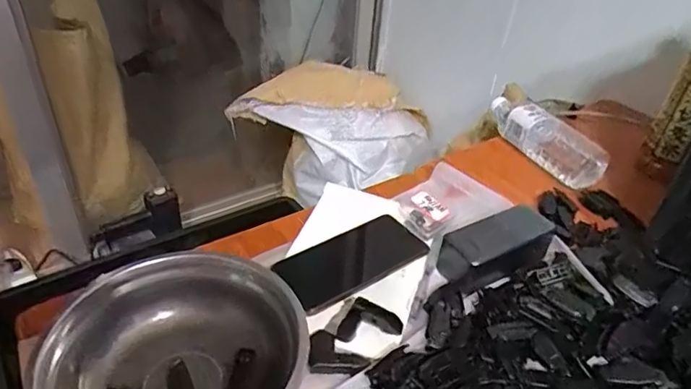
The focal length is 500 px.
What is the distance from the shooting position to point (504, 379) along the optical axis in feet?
1.441

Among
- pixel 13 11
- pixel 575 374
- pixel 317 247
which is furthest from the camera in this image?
pixel 13 11

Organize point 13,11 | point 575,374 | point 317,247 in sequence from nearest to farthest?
point 575,374 < point 317,247 < point 13,11

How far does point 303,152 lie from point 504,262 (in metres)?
0.791

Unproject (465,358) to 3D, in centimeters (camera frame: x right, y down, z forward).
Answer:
(10.1, 13.9, 42.7)

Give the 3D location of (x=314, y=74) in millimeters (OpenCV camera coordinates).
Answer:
(-75, -288, 1208)

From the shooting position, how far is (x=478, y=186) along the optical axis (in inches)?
25.16

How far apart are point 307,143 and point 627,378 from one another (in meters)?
0.904

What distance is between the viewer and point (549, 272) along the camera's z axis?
53.4 centimetres

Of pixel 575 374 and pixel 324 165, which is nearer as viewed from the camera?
pixel 575 374

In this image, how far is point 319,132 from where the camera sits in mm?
1236

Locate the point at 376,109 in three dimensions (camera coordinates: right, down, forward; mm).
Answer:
(73, -201, 1190)

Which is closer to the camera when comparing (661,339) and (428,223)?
(661,339)

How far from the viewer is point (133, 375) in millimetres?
428

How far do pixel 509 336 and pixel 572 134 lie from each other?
37.8 cm

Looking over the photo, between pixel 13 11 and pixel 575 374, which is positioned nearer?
pixel 575 374

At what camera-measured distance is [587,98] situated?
93.2cm

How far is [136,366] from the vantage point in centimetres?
43.4

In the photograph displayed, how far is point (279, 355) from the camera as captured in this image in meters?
0.437

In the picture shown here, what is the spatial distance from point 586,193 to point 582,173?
0.091 feet

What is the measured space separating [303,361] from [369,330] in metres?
0.103

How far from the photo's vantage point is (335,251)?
573mm

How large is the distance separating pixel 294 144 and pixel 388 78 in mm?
302
